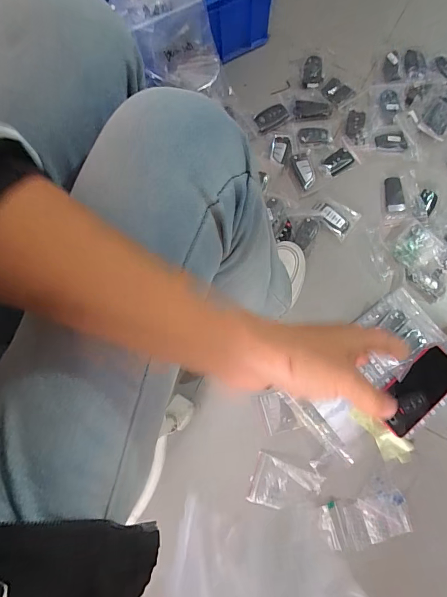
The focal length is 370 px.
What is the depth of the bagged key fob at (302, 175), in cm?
72.2
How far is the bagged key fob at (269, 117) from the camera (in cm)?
74.6
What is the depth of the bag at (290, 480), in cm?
61.7
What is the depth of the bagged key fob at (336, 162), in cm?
72.5
